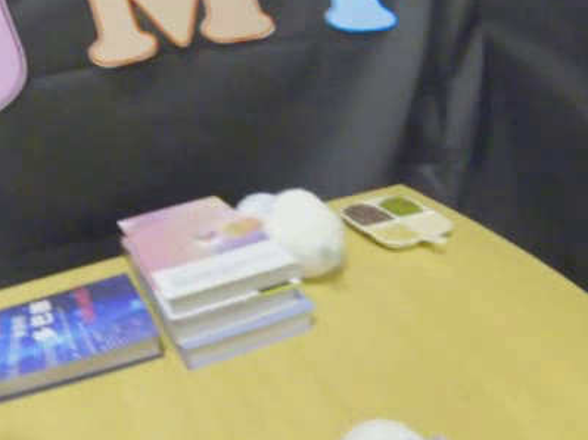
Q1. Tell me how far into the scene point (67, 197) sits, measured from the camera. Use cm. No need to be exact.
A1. It's roughly 79 centimetres from the lens.

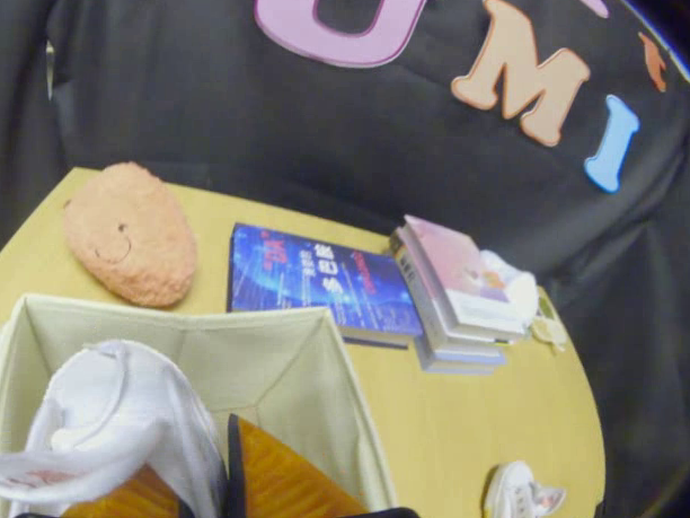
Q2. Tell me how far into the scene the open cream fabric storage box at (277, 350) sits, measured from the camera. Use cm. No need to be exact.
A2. It's roughly 25 centimetres from the lens.

